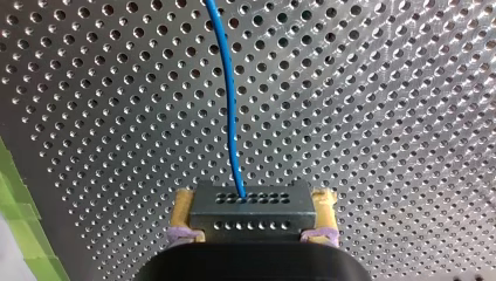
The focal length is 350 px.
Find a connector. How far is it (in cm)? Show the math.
Pixel: (252, 211)
Edges: (190, 211), (315, 211)
Size in the image = 315 - 190 = 125 px
Actual size ≈ 3.9 cm
Depth = focal length · actual size / size in the image = 350 · 3.9 / 125 = 10.9 cm
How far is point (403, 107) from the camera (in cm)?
33.9
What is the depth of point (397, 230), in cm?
43.2
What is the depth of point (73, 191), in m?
0.391
